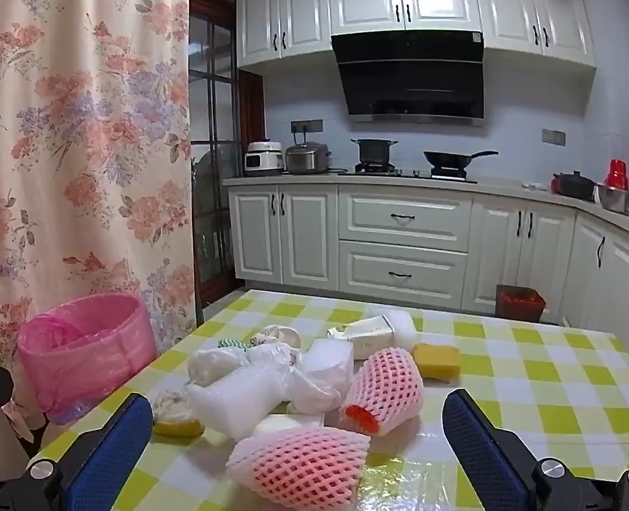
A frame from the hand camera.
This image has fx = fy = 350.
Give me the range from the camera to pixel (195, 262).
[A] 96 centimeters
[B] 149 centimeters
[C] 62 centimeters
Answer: [A] 96 centimeters
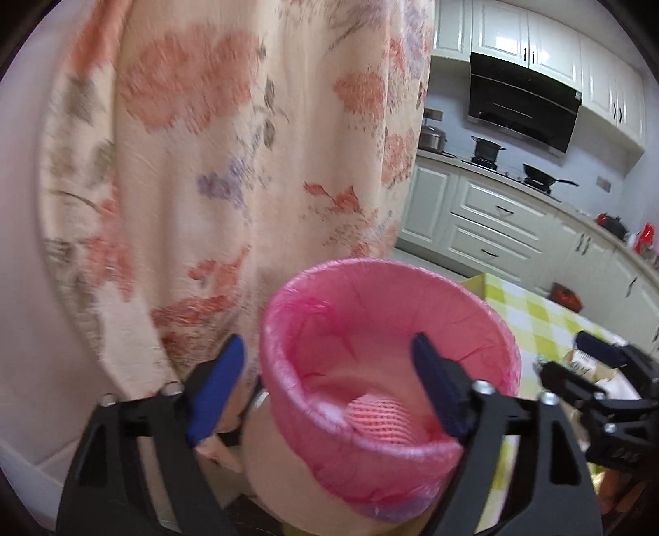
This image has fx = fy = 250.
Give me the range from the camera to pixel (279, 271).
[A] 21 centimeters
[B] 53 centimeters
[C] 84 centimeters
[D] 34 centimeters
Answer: [D] 34 centimeters
